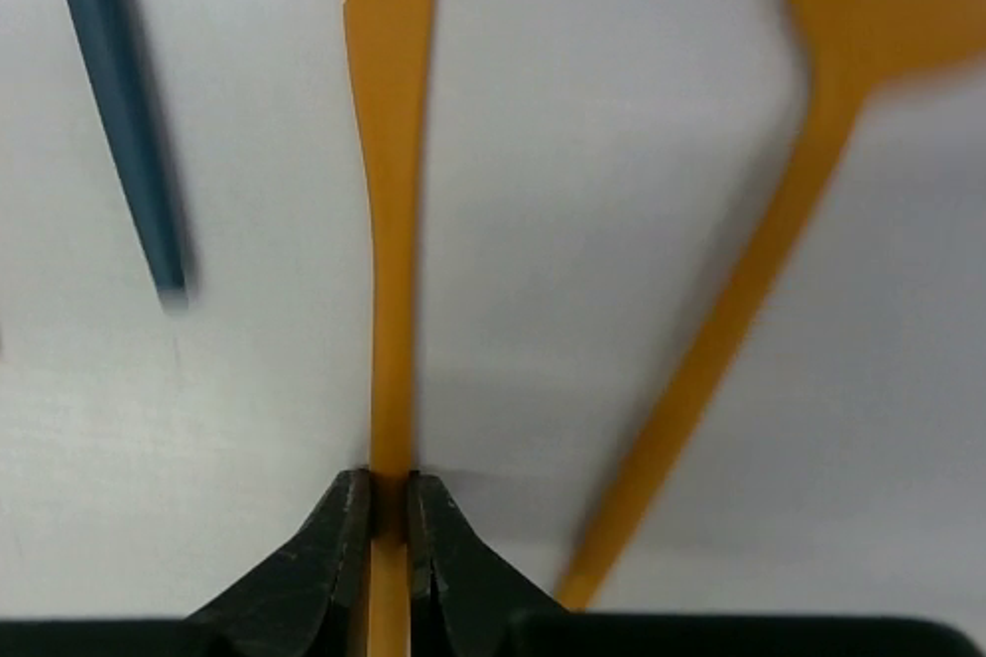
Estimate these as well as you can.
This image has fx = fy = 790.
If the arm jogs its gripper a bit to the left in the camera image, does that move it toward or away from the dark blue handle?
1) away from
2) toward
2
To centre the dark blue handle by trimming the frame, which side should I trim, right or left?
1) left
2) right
2
